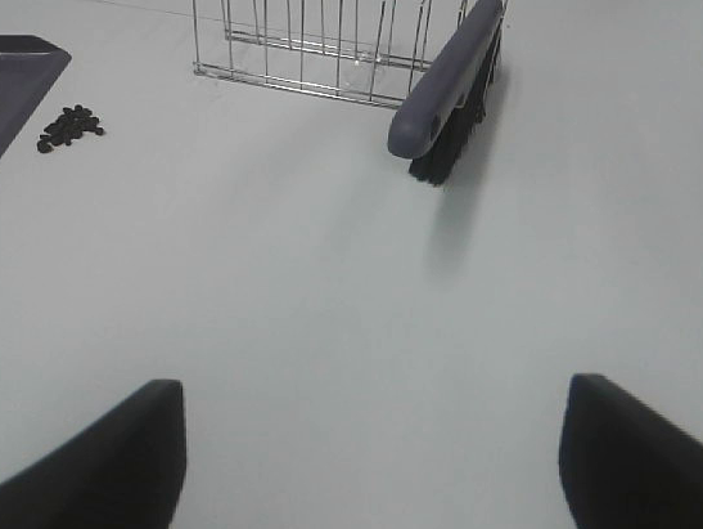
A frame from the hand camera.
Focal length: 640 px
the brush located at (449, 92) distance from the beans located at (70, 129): 13.8 inches.
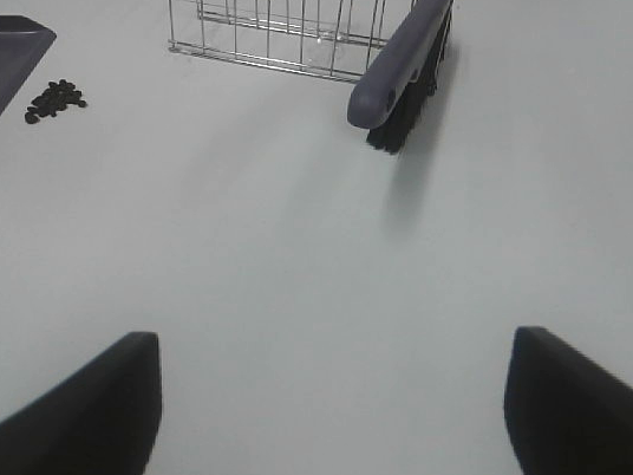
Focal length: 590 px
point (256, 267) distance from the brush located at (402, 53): 7.8 inches.
